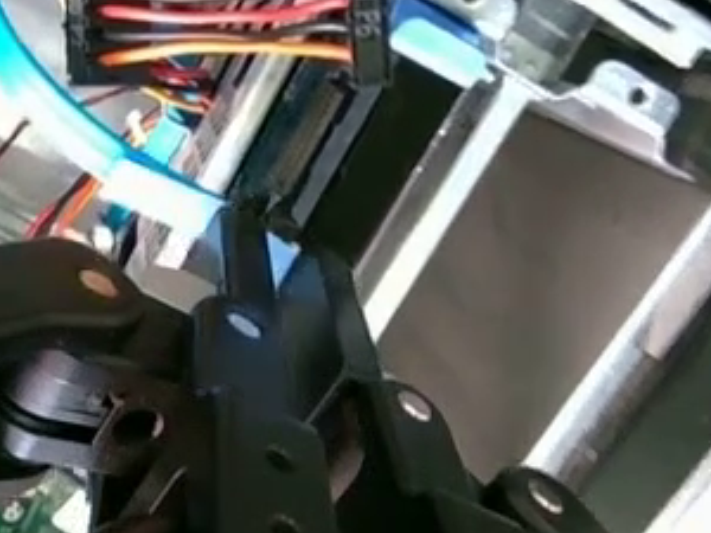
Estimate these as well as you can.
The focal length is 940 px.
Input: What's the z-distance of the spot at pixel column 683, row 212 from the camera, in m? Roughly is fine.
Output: 0.19 metres.
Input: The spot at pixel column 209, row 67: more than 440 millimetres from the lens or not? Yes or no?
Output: No.
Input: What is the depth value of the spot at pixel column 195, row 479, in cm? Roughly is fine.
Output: 9 centimetres, roughly.
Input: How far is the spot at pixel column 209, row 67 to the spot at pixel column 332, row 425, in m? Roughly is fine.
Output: Around 0.10 metres.
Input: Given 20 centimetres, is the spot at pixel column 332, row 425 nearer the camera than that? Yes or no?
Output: Yes.
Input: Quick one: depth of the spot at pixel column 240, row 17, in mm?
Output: 145 millimetres, roughly.
